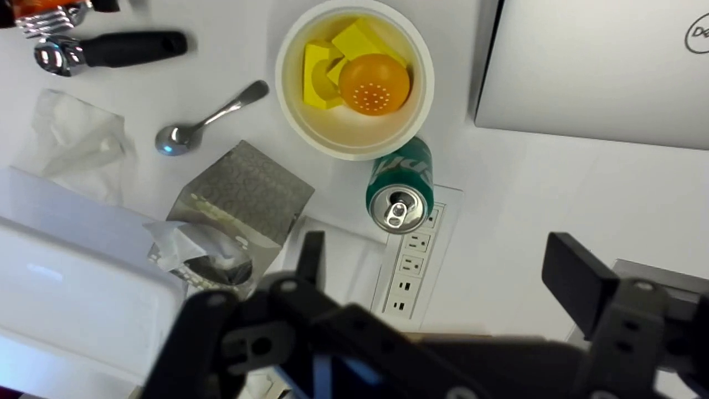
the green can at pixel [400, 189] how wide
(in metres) 0.061 m, roughly.
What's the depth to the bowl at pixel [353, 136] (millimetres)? The camera is 430 mm from the bowl at pixel [353, 136].
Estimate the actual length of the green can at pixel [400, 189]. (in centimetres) That's around 8.7 cm.
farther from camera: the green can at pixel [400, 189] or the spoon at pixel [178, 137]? The spoon is the farther one.
